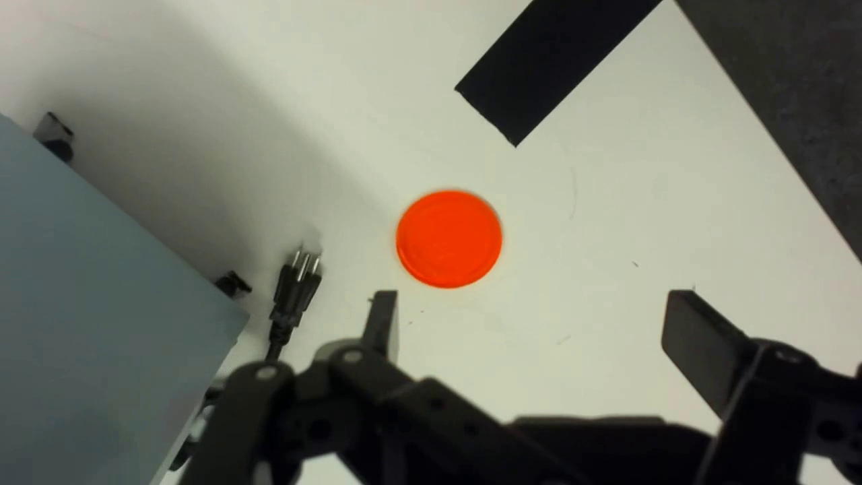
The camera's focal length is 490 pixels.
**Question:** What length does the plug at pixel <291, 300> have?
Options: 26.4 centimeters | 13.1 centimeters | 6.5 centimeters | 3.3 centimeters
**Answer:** 6.5 centimeters

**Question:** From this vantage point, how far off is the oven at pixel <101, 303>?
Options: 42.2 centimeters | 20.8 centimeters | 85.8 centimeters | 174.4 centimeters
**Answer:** 20.8 centimeters

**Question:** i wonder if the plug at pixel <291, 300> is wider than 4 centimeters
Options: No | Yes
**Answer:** No

